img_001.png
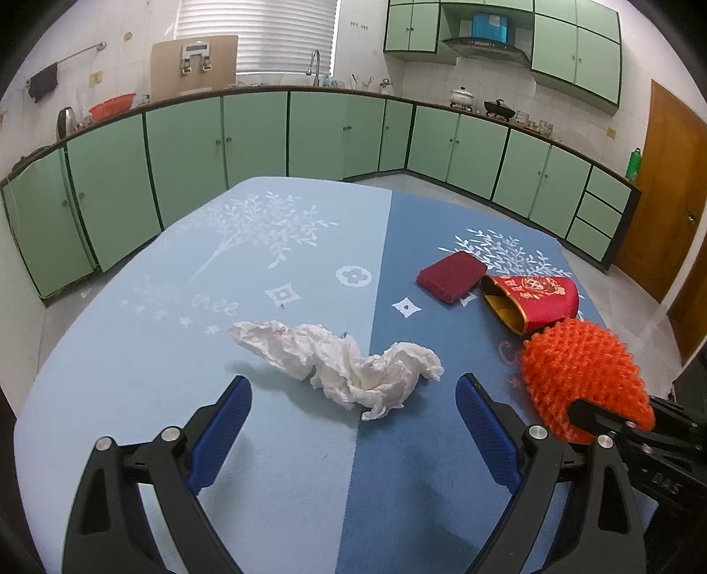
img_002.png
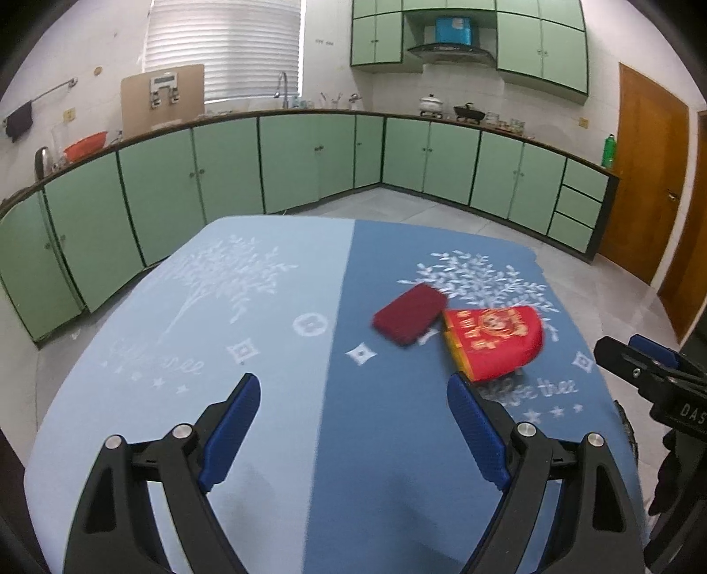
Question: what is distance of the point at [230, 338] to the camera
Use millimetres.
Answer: 229

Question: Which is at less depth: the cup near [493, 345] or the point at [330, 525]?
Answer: point at [330, 525]

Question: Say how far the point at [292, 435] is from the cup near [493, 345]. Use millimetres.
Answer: 161

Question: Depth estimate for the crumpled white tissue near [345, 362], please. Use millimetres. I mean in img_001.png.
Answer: 139

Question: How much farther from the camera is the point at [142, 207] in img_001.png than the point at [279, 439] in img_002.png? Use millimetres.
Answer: 846

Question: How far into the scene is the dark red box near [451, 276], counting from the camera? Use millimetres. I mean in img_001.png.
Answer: 240

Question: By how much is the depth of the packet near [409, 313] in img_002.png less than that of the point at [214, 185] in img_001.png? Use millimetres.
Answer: 1047

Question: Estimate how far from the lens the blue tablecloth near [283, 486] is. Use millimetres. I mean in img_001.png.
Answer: 111

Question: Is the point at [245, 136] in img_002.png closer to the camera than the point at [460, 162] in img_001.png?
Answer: Yes.

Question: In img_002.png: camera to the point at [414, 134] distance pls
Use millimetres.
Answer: 2043

